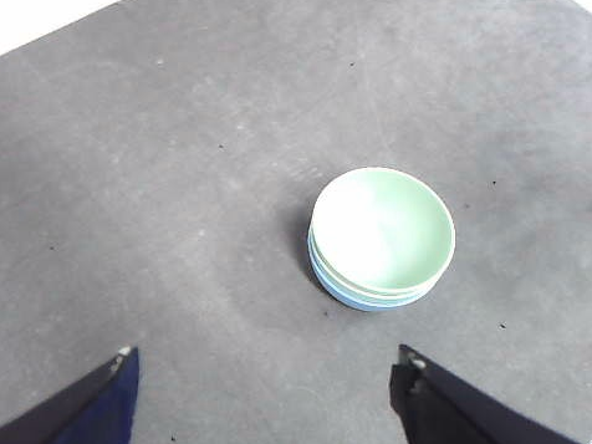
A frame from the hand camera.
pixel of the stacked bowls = (382,239)
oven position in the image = Not visible.
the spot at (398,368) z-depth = 12.7cm.
